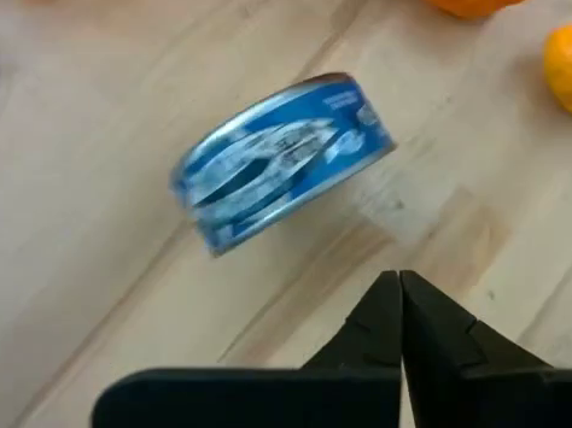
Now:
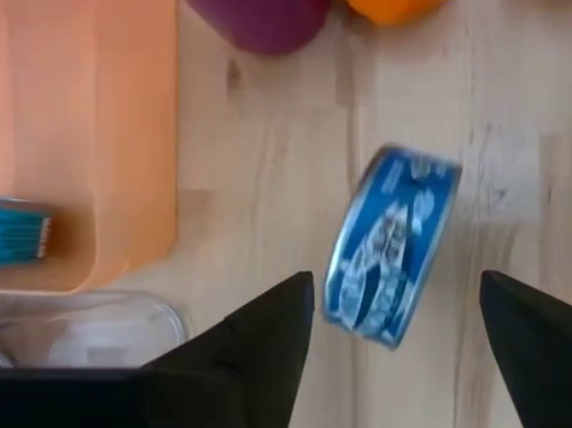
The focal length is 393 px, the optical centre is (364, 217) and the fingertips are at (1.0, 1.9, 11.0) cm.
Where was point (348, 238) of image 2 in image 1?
[261, 115]
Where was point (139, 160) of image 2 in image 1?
out of view
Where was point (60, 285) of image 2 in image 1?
out of view
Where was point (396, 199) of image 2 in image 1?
[331, 118]
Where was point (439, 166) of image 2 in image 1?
[381, 129]
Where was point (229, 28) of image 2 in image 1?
out of view
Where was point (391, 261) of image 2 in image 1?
[285, 165]
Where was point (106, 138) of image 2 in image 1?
out of view
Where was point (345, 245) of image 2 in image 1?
[254, 119]
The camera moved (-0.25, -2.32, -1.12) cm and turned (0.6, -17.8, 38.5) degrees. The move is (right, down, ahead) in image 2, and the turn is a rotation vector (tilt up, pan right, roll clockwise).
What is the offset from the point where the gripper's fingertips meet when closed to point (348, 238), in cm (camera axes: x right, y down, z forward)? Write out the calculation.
Match in image 1: (261, 115)
Lens distortion: small
With the camera's turn undone = (261, 115) rotated by (-0.6, 17.8, -38.5) degrees = (340, 168)
Shift in y = 168 − 238 = -70 px
Pixels from centre = 168 − 217 = -49 px
Depth = (focal length × move down − pixels from centre × move ahead) ÷ shift = (393 × (-2.32) − (-49) × (-1.12)) ÷ (-70) = (-911.76 − 54.88) ÷ (-70) = -966.64 ÷ (-70) = 13.8 cm
Right of the camera = (x − centre x) × depth ÷ focal length = (348 − 364) × 13.8 ÷ 393 = -0.6 cm
Down from the camera = (y − centre y) × depth ÷ focal length = (238 − 217) × 13.8 ÷ 393 = 0.7 cm
From the fingertips = (right, down, depth) − fingertips = (-0.6, 0.7, 13.8) − (1.0, 1.9, 11.0) = (-1.6, -1.2, 2.8) cm
Between the fingers? no
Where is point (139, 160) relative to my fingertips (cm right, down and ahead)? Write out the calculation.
Match in image 1: out of view, so can't triangulate
Depth by eye ≈ 19.5 cm
Right of the camera = (x − centre x) × depth ÷ focal length = (139 − 364) × 19.5 ÷ 393 = -11.2 cm
Down from the camera = (y − centre y) × depth ÷ focal length = (160 − 217) × 19.5 ÷ 393 = -2.8 cm
From the fingertips = (right, down, depth) − fingertips = (-11.2, -2.8, 19.5) − (1.0, 1.9, 11.0) = (-12.2, -4.7, 8.5) cm
Between the fingers? no
